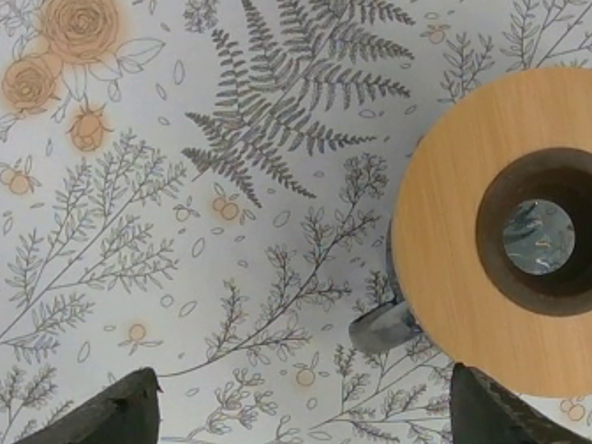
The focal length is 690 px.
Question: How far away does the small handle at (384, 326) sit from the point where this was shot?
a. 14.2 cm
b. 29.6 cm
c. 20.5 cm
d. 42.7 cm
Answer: b

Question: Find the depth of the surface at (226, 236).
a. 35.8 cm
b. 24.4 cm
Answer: a

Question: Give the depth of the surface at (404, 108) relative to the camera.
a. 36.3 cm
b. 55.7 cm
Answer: a

